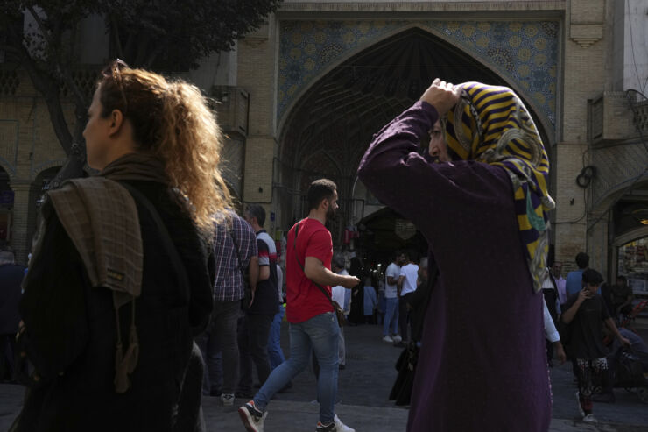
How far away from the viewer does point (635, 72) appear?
14.3 meters

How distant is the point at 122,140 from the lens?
1.59 m

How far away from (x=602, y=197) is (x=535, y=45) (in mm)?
3984

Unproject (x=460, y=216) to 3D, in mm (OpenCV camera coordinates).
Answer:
(328, 2, 1603)

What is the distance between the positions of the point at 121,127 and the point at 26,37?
1439 centimetres

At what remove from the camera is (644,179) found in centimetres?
1423

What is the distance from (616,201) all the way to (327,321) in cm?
1236

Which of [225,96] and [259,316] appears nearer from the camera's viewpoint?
[259,316]

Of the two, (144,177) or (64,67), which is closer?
(144,177)

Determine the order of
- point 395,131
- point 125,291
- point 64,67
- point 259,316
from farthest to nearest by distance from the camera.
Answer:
point 64,67
point 259,316
point 395,131
point 125,291

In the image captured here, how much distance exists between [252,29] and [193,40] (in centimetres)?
250

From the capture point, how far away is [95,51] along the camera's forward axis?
51.0 ft

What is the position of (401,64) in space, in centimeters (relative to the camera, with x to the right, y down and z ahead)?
(217, -424, 1862)

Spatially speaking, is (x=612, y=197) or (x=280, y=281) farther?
(x=612, y=197)

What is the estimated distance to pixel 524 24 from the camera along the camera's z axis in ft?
52.0

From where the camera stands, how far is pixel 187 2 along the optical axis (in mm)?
11328

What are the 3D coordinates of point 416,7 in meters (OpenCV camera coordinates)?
(2.14, -4.82, 15.40)

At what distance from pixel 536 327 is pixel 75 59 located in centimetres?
1244

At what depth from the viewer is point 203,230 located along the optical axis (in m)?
1.70

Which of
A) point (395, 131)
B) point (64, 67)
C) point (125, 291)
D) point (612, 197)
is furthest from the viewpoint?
point (612, 197)

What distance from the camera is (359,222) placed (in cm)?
2300

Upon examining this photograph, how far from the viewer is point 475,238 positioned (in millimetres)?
1603

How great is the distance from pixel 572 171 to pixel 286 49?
7287 mm
